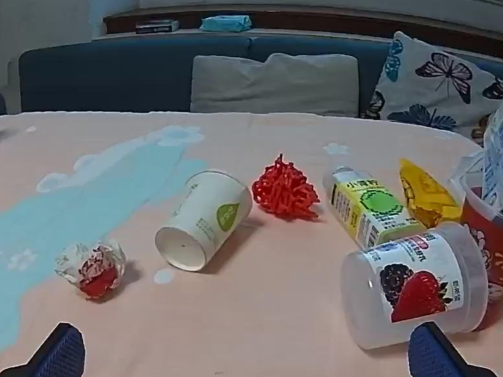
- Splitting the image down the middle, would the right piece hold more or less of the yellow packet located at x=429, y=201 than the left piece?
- more
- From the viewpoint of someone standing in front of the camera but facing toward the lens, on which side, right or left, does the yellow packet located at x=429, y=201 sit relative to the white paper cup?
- left
